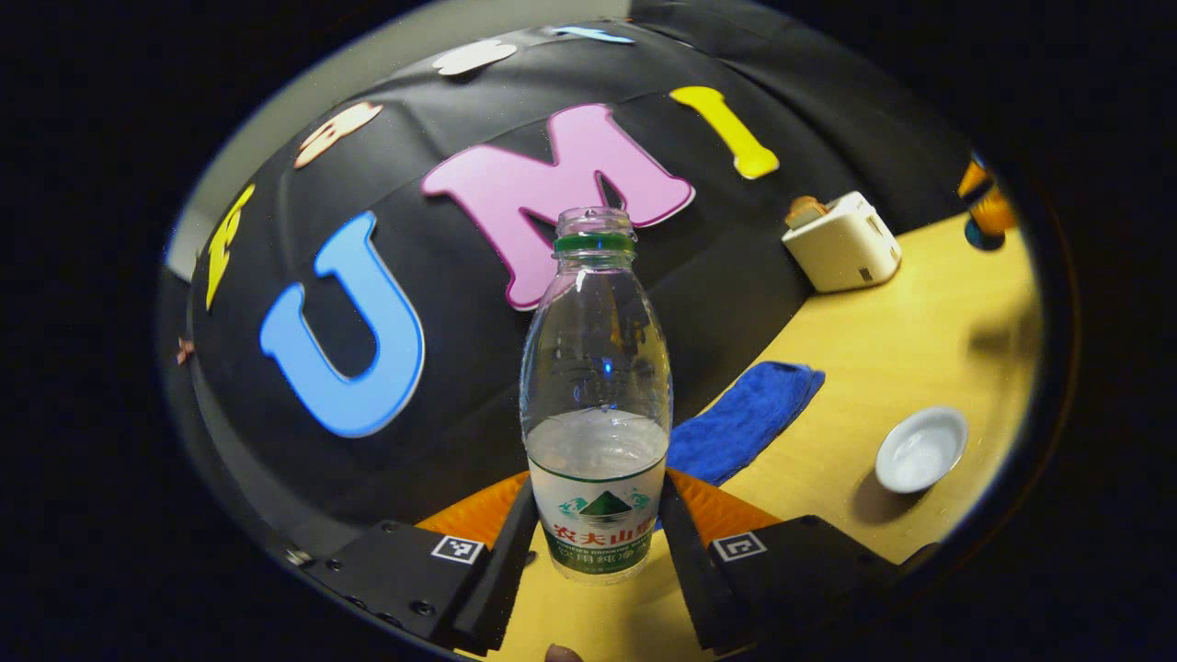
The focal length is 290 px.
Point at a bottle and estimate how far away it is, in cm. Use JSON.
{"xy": [594, 375], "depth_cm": 9.6}
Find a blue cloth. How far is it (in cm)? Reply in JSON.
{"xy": [761, 401], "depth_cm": 33.4}
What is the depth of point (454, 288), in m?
0.347
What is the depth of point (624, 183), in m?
0.383
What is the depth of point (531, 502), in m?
0.114
